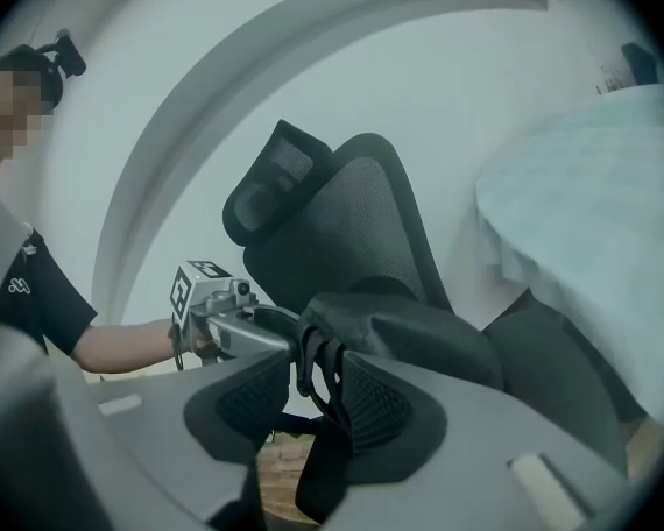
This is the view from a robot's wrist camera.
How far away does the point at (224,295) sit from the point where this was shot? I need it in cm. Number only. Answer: 19.8
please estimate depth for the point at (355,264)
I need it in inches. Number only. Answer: 16.8
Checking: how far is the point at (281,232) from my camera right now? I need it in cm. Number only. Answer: 47.6
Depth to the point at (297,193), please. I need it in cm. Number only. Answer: 41.2
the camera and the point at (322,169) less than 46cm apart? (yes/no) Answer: yes
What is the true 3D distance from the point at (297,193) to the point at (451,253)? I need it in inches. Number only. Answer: 20.9
